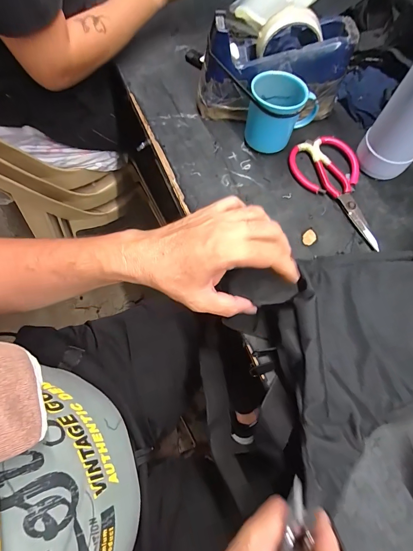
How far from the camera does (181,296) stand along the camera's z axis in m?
0.294

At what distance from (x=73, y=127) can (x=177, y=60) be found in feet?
0.816

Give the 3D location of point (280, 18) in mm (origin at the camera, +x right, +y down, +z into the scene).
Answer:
(94, -323, 377)

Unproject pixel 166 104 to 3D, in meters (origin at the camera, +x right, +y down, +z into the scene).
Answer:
(-0.065, -0.279, 0.489)

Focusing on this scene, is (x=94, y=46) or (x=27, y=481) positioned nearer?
(x=27, y=481)

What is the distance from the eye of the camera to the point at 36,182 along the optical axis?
2.080 feet

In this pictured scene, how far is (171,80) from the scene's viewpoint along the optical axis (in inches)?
19.94

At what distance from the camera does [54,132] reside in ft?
2.067

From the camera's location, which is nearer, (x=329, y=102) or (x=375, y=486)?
(x=375, y=486)

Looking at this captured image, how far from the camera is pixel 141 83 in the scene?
1.671ft

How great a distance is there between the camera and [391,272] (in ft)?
1.214

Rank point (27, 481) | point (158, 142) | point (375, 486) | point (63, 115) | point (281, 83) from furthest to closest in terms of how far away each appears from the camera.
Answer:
1. point (63, 115)
2. point (158, 142)
3. point (281, 83)
4. point (375, 486)
5. point (27, 481)

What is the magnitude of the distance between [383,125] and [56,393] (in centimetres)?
50.7

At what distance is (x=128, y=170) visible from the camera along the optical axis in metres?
0.806

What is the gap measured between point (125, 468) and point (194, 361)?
0.191m

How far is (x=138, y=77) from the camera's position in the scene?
20.22 inches

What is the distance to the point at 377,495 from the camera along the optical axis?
0.309m

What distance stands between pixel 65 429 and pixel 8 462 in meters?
0.051

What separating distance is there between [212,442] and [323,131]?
0.479 metres

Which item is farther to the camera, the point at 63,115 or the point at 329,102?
the point at 63,115

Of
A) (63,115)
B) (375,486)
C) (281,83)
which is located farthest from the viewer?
(63,115)

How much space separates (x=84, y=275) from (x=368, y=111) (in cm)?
51.7

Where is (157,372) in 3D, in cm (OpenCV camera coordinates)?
(-8.2, 16.1, 49.5)
